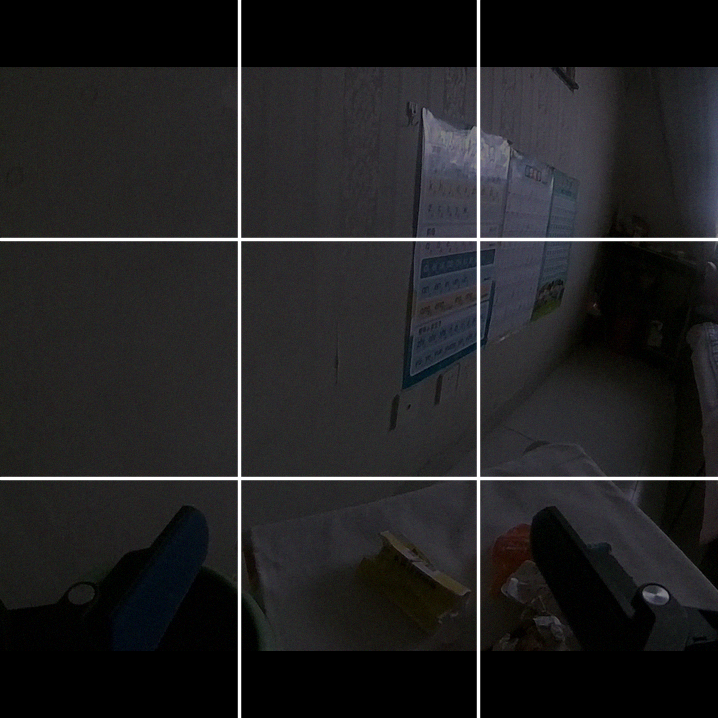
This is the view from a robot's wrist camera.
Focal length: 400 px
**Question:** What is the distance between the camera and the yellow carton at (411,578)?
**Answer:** 0.352 m.

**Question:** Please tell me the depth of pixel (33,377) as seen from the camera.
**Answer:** 0.323 m.

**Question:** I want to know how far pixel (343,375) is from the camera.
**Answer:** 0.708 m.

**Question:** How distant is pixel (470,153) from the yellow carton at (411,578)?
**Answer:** 0.812 m.

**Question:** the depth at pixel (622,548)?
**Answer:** 0.397 m.

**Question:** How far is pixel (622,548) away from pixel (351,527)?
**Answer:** 0.368 m.

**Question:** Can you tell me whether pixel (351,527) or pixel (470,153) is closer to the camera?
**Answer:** Pixel (351,527).

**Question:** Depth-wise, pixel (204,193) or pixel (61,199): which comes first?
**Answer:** Pixel (61,199).

